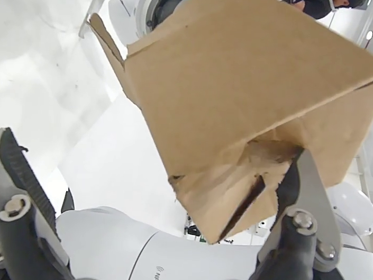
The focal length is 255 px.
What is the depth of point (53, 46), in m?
0.347
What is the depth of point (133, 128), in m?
2.591
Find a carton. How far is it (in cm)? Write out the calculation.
Position in the image: (251, 91)
Endpoints: (150, 132), (343, 37)
Size in the image = sqrt((343 - 150)**2 + (132 - 37)**2) = 215 px
True size ~ 8.0 cm
Distance from the camera = focal length * true size / size in the image = 255 * 8.0 / 215 = 9.5 cm
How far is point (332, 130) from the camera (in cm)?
9.6
